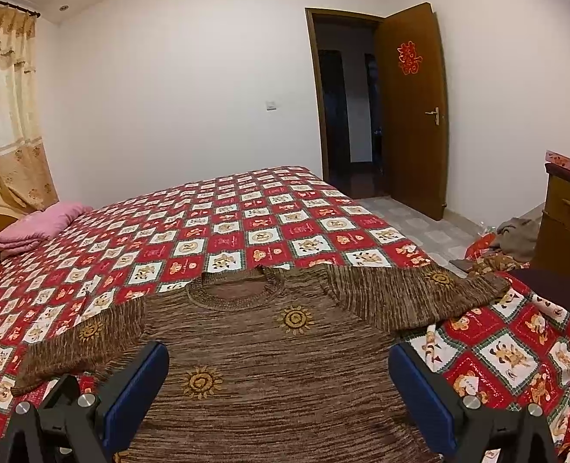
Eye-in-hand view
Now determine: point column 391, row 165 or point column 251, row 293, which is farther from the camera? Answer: Point column 391, row 165 is more distant.
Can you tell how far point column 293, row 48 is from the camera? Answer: Looks like 203.6 cm.
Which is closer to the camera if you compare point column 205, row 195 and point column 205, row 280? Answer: Going with point column 205, row 280.
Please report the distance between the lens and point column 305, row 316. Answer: 36.6 cm or so.
